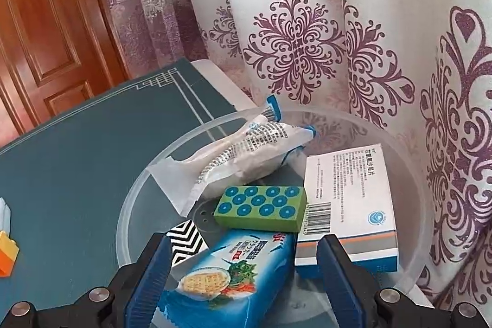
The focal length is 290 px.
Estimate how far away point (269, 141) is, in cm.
22.3
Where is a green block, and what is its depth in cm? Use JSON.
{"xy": [261, 209], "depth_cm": 18.4}
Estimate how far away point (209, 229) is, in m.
0.211
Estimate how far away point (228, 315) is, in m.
0.115
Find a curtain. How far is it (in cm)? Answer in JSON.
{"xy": [474, 81], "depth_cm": 8.4}
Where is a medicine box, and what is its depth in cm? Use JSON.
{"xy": [351, 202], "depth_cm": 17.7}
